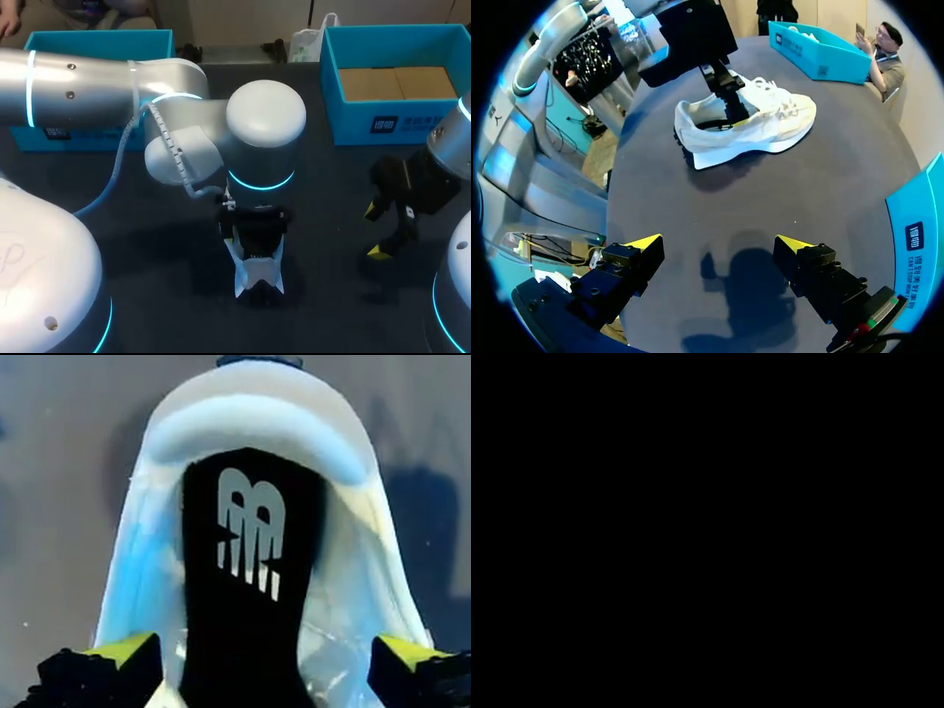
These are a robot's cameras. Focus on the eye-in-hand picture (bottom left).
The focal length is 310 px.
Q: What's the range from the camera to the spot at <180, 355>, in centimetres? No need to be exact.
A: I'd estimate 16 centimetres.
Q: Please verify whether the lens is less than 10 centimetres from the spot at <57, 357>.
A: no
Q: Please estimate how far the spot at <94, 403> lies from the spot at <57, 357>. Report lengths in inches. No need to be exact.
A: Just about 2 inches.
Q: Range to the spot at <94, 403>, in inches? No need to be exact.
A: The depth is 7 inches.
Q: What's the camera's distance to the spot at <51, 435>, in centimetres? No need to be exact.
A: I'd estimate 18 centimetres.
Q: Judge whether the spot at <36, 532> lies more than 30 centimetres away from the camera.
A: no
